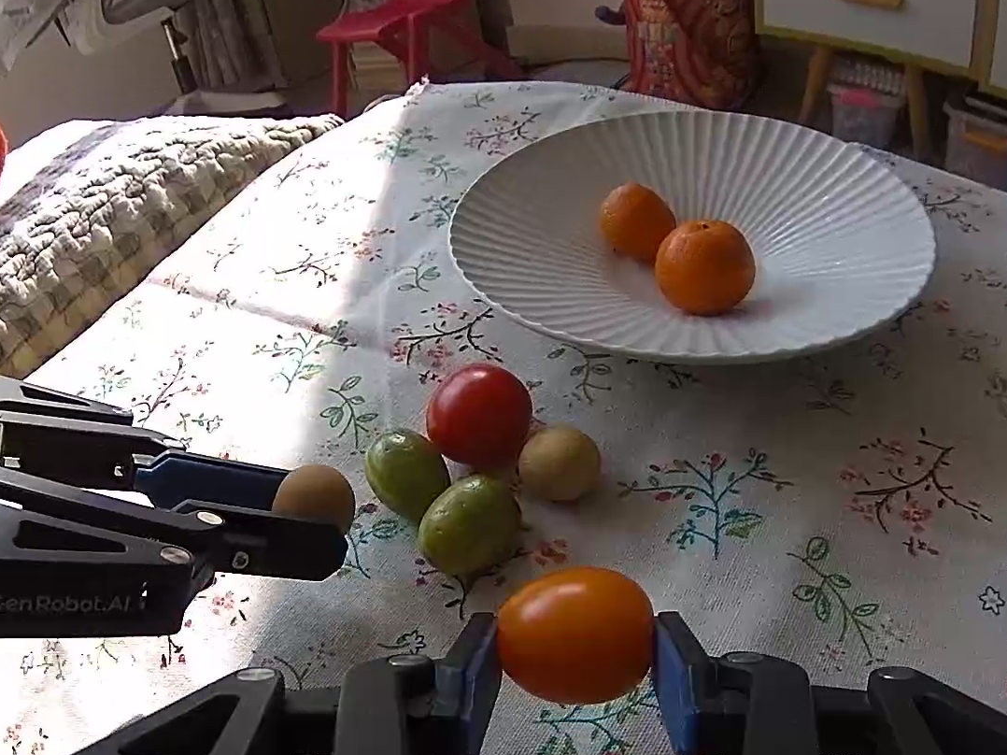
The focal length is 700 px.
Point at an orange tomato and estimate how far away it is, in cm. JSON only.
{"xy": [574, 633], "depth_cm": 13.2}
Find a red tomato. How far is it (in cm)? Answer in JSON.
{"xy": [478, 412], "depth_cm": 23.9}
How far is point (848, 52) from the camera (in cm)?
96.9
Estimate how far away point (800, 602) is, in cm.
20.0
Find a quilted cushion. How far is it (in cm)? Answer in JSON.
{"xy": [84, 225], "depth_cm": 37.4}
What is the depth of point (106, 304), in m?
0.39
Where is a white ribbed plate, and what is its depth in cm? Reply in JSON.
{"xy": [843, 205], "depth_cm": 29.8}
